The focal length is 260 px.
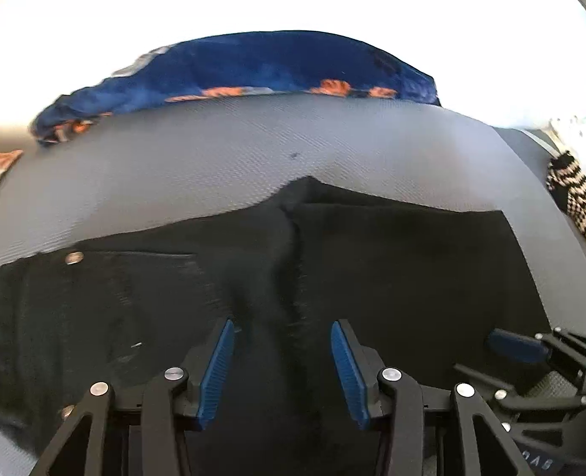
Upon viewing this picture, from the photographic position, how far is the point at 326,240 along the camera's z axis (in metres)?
0.203

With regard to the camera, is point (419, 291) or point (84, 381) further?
point (419, 291)

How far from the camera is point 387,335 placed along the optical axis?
6.55 inches

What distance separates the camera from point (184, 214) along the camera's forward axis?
0.240 meters

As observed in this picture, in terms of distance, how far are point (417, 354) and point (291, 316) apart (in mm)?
96

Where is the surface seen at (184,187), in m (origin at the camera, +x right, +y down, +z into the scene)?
(-0.115, -0.055, 0.260)

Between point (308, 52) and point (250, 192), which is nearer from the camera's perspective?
point (250, 192)

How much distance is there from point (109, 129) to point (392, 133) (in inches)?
17.96

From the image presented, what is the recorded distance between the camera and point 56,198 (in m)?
0.243

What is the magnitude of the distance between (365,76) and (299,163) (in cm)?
25.0

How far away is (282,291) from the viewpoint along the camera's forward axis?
17.6 centimetres

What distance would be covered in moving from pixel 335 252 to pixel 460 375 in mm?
136

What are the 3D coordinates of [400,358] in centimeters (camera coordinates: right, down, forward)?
(7.6, 8.1, 15.6)

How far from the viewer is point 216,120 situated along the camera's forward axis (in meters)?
0.338

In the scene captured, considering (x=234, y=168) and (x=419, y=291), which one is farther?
(x=234, y=168)

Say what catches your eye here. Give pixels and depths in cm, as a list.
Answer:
- metal button (74, 258): 14.4 cm

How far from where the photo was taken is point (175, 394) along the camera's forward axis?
6.1 cm

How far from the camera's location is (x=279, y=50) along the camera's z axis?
33.8cm
